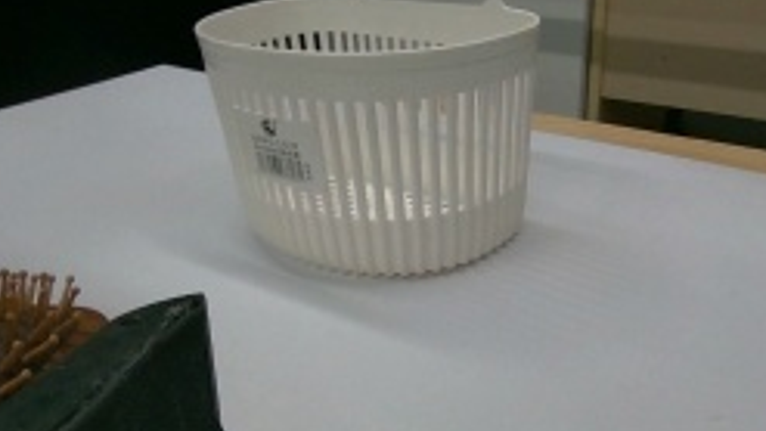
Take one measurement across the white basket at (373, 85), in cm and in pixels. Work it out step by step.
Real size ≈ 13.8 cm
Edges: (228, 137), (536, 53)
Apparent size = √((536 − 228)² + (137 − 53)²) = 319 px
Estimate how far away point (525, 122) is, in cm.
29.9
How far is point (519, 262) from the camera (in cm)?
31.4
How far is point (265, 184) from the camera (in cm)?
29.9
